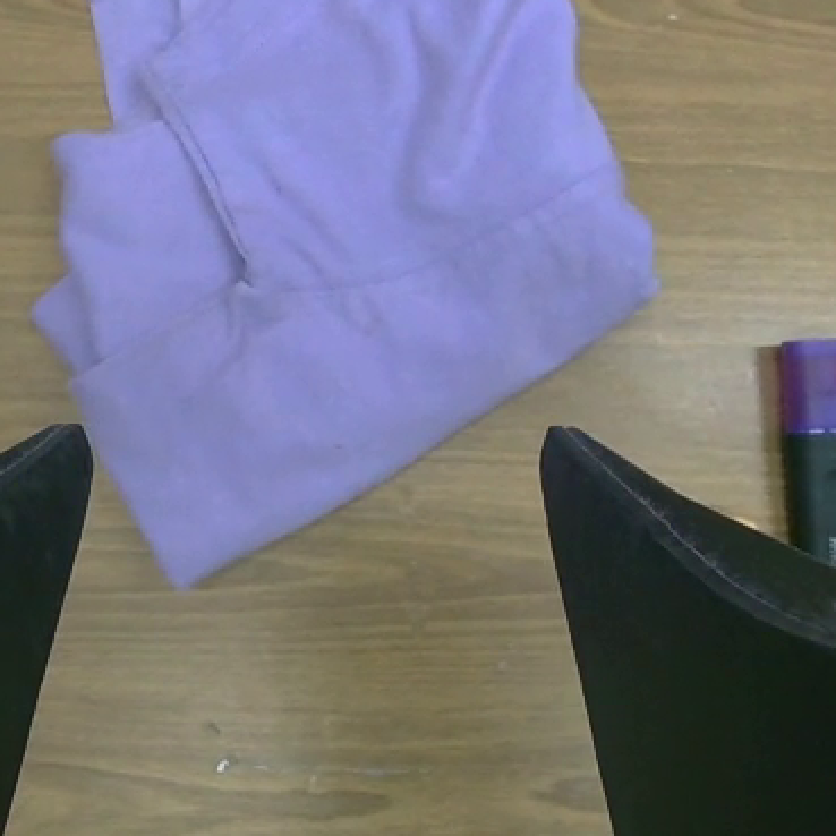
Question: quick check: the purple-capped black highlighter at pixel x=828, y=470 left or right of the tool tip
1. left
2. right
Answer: 2

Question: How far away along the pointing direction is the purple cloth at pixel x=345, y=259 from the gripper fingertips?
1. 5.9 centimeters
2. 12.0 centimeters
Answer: 2

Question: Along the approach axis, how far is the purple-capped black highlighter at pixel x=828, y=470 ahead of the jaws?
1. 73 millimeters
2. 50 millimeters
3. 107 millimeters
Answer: 1

